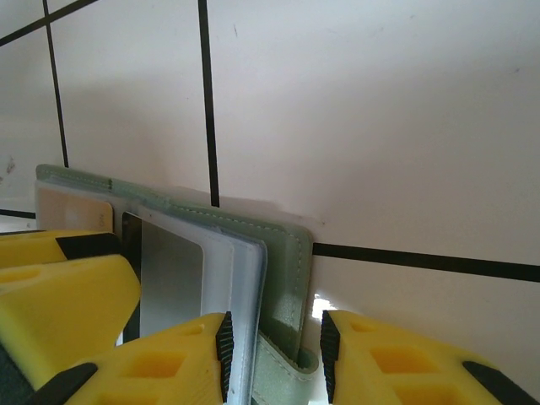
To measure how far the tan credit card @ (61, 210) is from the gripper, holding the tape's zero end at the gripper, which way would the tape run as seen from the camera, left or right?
left
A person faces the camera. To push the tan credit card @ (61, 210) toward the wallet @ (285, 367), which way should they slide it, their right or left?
left
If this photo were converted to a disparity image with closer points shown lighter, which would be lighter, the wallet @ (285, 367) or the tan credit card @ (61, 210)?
the wallet
